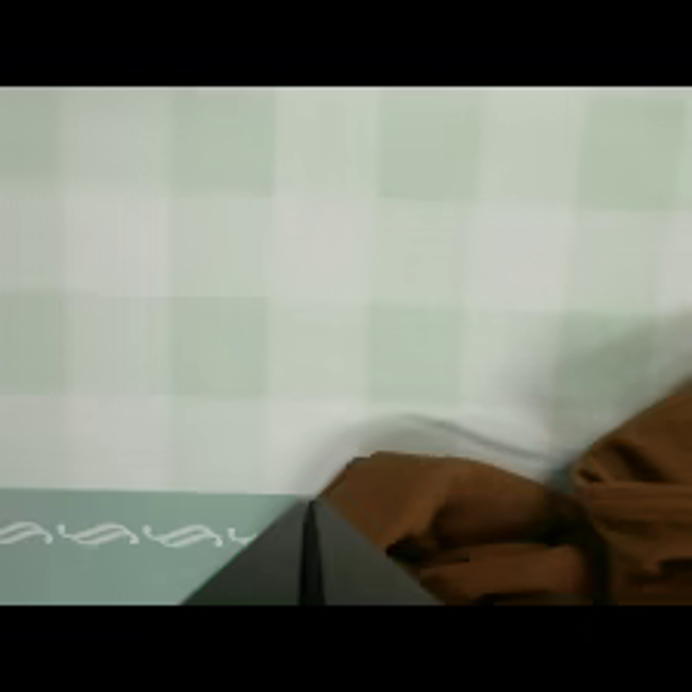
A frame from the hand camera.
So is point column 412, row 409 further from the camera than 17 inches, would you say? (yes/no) No
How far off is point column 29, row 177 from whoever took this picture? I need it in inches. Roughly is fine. 11 inches
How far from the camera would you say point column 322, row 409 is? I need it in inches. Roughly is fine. 12 inches
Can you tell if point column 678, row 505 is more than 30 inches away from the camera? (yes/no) No
